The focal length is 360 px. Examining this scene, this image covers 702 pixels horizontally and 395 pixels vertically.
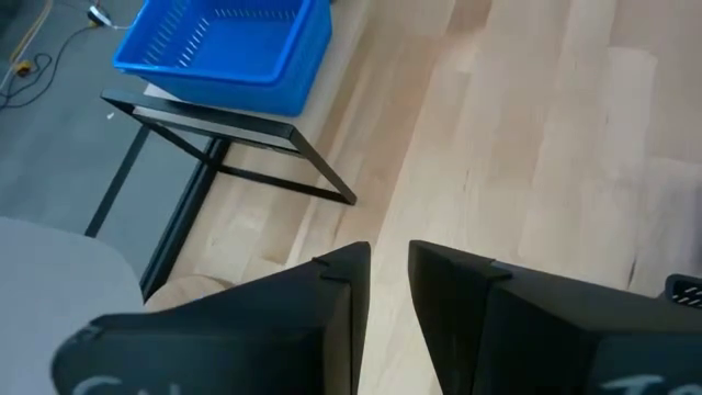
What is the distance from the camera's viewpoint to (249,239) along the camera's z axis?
0.45m

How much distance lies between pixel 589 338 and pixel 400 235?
0.36 m

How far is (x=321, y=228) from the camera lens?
0.43 metres

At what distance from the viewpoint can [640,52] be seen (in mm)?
410

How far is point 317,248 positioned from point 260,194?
0.11m

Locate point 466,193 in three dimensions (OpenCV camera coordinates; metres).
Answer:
(0.126, -0.008, 0.398)

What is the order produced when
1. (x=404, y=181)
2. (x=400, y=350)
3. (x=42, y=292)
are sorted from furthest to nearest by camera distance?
(x=404, y=181), (x=400, y=350), (x=42, y=292)

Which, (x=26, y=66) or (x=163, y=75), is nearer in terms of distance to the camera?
(x=163, y=75)

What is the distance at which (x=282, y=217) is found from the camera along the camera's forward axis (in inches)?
17.50

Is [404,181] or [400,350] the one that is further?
[404,181]

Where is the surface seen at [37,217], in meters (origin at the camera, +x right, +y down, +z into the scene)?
(-1.421, 0.075, 1.577)

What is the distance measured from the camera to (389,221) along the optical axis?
0.41 metres

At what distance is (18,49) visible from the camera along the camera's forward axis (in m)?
2.02

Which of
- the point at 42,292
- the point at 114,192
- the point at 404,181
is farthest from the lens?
the point at 114,192

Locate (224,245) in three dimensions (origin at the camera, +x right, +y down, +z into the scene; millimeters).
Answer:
(-165, 56, 451)

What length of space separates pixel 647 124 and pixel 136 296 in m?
0.51

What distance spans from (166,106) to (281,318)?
32.6cm

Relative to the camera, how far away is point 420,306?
9.4 cm

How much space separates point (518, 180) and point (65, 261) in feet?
1.35

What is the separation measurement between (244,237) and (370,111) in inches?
9.10

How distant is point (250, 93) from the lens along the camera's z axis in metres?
0.27

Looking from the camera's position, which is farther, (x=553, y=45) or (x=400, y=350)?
(x=553, y=45)

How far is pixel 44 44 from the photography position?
2.06 metres
